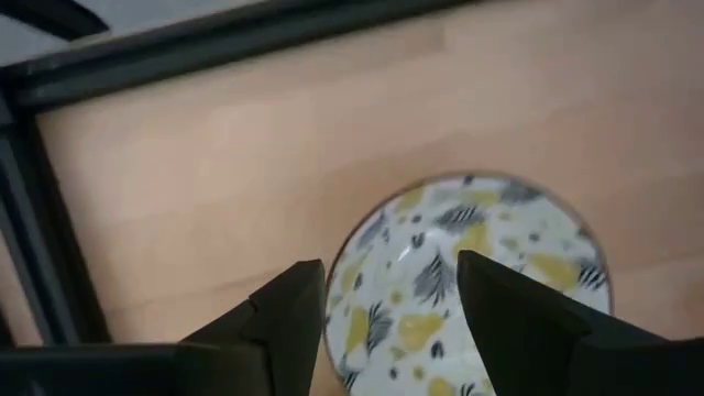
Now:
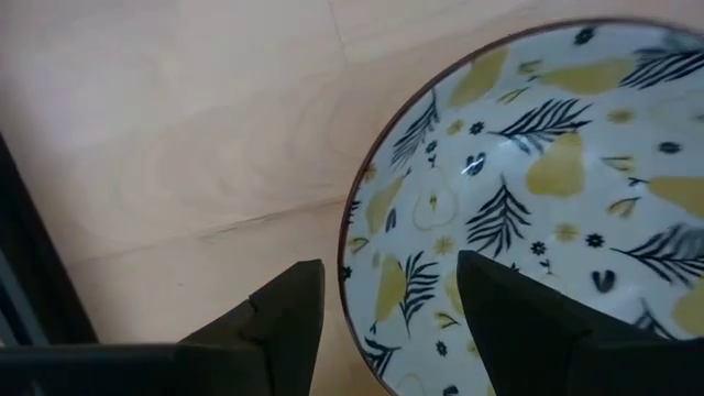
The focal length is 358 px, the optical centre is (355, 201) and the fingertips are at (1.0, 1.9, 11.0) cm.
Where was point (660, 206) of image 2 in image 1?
[535, 273]
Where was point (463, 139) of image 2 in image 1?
[408, 226]
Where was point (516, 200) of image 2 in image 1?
[446, 266]
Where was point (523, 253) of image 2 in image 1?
[453, 303]
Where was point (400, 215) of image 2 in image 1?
[365, 277]
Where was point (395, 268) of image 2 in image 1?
[361, 316]
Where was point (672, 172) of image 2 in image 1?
[539, 252]
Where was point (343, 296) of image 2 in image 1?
[324, 334]
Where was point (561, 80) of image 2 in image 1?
[464, 197]
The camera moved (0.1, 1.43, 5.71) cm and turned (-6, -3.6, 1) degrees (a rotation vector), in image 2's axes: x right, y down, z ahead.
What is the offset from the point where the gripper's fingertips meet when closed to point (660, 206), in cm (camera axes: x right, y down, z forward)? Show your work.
Match in image 1: (535, 273)
Lens distortion: small
With the camera's turn undone = (535, 273) rotated by (6, 3.6, -1) degrees = (562, 233)
Shift in x = 562 - 660 = -98 px
Pixels from centre = 562 - 355 = 207 px
Depth = (focal length · move right - pixels from centre · move ahead) / shift = (358 · 0.1 - 207 · 5.71) / (-98) = (35.8 - 1181.97) / (-98) = -1146.17 / (-98) = 11.7 cm
Right of the camera ≈ 10.2 cm
Down from the camera ≈ 0.2 cm
Offset = (right, down, depth) - fingertips = (10.2, 0.2, 11.7) - (1.0, 1.9, 11.0) = (9.2, -1.7, 0.7) cm
Would the fingertips close on that exact spot? no
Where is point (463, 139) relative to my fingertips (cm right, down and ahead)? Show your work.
Match in image 1: (408, 226)
Lens distortion: small
With the camera's turn undone = (408, 226) rotated by (6, 3.6, -1) degrees = (431, 187)
Shift in y = 187 - 139 = 48 px
Pixels from centre = 187 - 201 = -14 px
Depth = (focal length · move down - pixels from centre · move ahead) / shift = (358 · 1.43 - (-14) · 5.71) / 48 = (511.94 - (-79.94)) / 48 = 591.88 / 48 = 12.3 cm
Right of the camera = (x - centre x) · depth / focal length = (463 - 355) · 12.3 / 358 = 3.7 cm
Down from the camera = (y - centre y) · depth / focal length = (139 - 201) · 12.3 / 358 = -2.1 cm
Offset = (right, down, depth) - fingertips = (3.7, -2.1, 12.3) - (1.0, 1.9, 11.0) = (2.7, -4.0, 1.3) cm
Would the fingertips close on that exact spot? no
